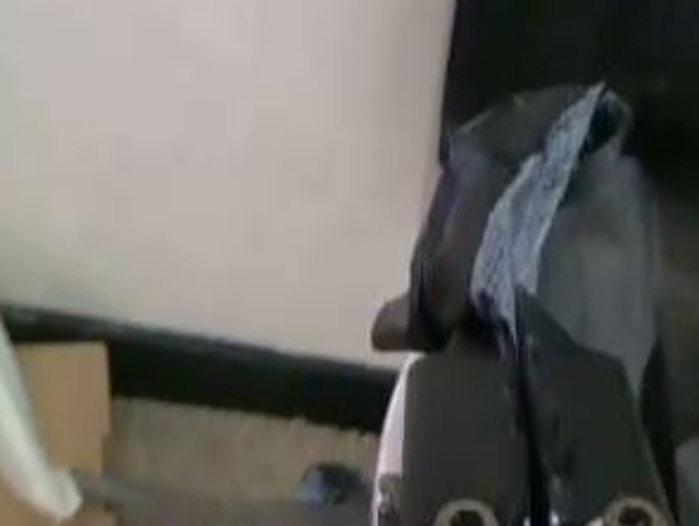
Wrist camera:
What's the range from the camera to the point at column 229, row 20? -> 48.6 cm
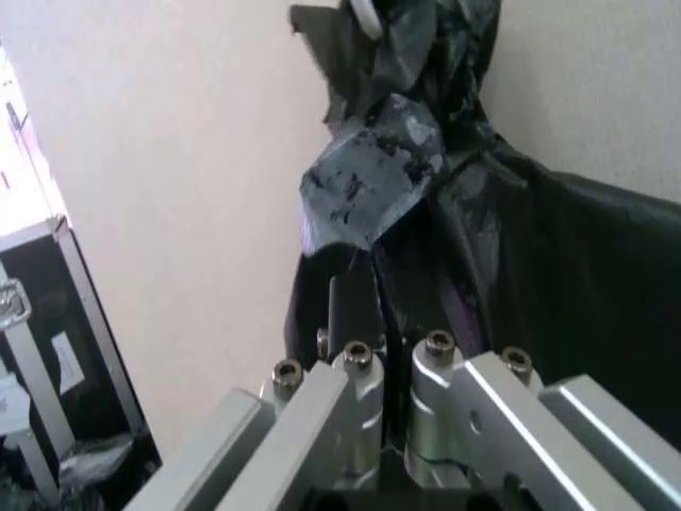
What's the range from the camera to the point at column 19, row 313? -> 80.7 cm
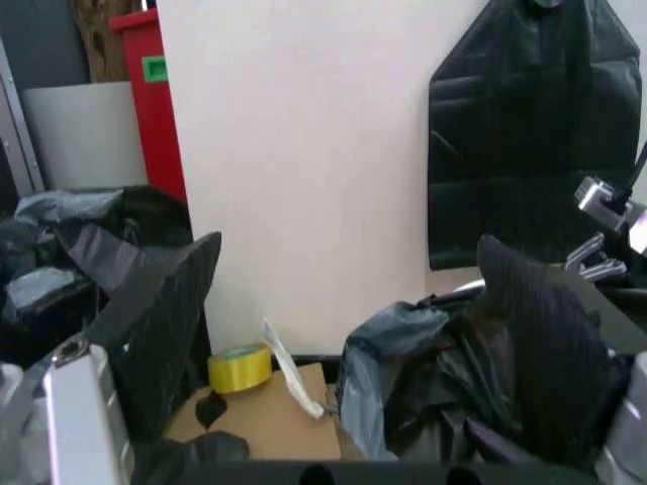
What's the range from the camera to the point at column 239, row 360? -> 59.4 cm
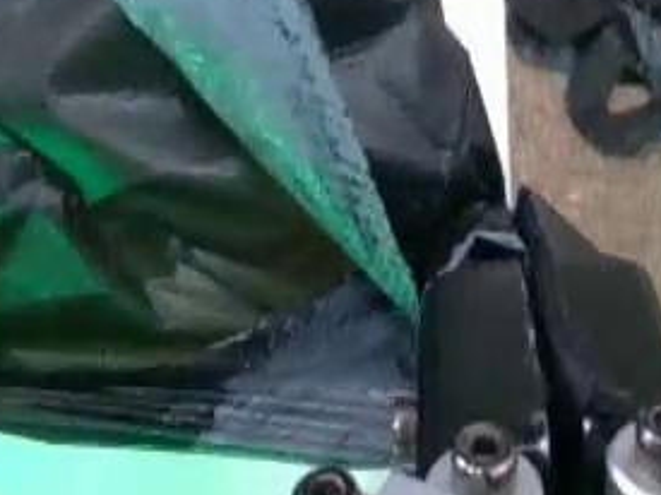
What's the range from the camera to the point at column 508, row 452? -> 8.3 cm
